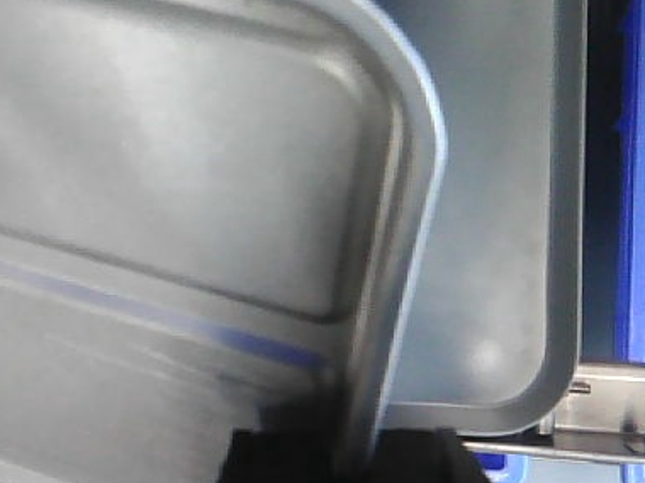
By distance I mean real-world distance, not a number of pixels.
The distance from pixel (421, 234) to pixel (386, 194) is 1.1 centimeters.
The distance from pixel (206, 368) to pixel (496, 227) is 19.4 centimeters.
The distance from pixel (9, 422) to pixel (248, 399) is 5.3 centimeters.
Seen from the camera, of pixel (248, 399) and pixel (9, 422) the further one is pixel (9, 422).
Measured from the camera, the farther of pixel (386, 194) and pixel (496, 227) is pixel (496, 227).
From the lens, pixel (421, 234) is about 11.2 centimeters away.
